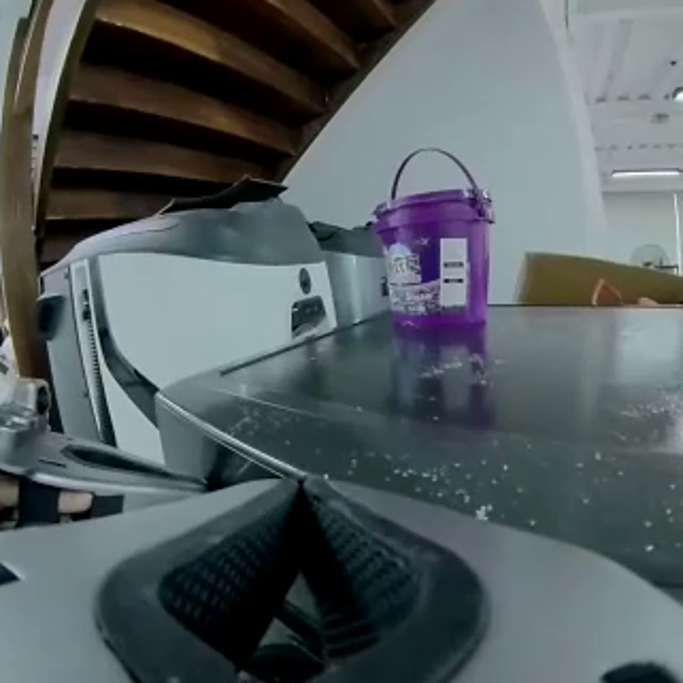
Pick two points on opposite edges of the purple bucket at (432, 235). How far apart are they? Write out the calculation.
True span: about 13.9 cm
Edges: (381, 239), (488, 239)
Span in pixels = 488 - 381 = 107 px
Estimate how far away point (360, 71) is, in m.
1.346
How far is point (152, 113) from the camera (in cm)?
102.0
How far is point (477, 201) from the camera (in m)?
0.359
